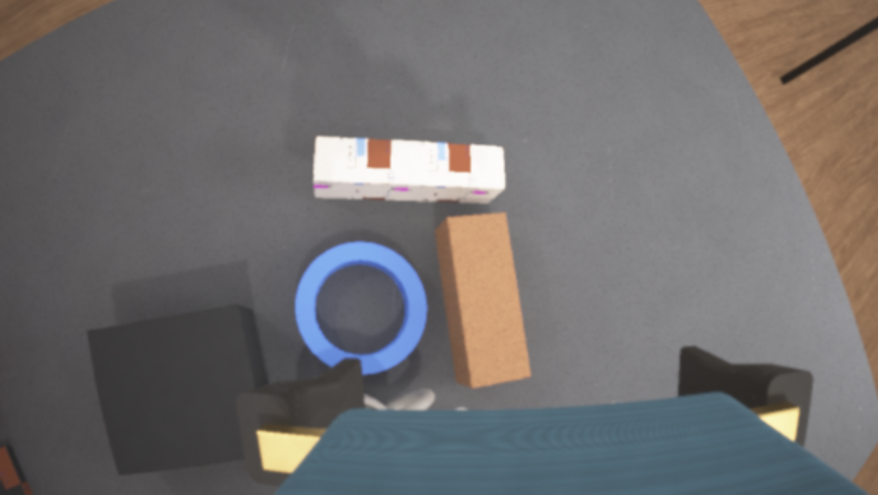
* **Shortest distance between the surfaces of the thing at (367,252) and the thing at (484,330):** 0.02 metres
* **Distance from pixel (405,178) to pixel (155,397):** 0.25 metres
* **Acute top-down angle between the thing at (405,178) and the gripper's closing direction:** 1°
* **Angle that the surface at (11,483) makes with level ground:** 1°
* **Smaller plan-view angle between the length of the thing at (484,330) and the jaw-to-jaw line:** 82°
